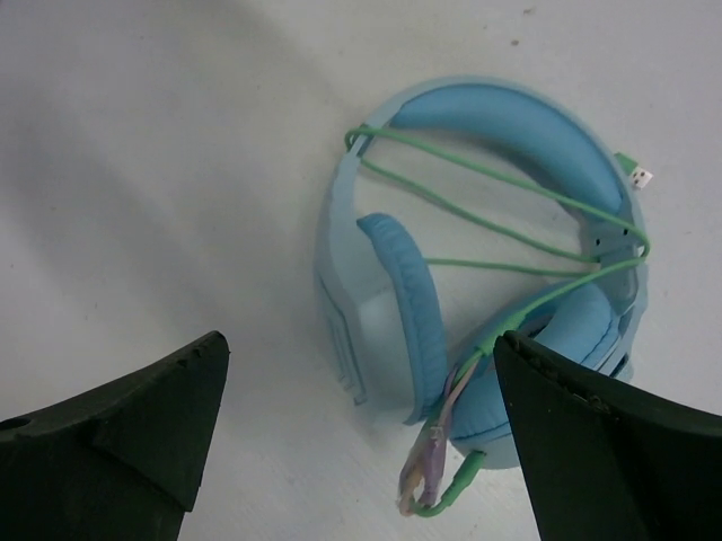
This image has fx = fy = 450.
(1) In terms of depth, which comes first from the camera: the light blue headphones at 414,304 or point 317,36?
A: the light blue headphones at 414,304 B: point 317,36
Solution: A
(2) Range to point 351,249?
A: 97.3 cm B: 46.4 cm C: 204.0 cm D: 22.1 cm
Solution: D
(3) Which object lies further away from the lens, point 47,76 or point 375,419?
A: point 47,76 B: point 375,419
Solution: A
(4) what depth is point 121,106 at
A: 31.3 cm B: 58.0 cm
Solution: A
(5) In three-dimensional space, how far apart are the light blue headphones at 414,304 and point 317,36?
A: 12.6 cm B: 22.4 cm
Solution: B
